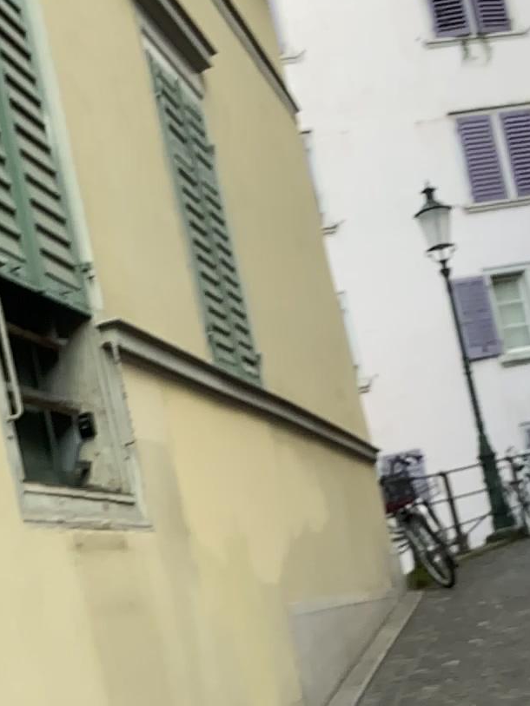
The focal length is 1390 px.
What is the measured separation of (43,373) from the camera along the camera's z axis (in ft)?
15.4

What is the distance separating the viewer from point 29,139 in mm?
5056

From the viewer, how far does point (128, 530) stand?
4.64 meters

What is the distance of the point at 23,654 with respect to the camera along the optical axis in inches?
142
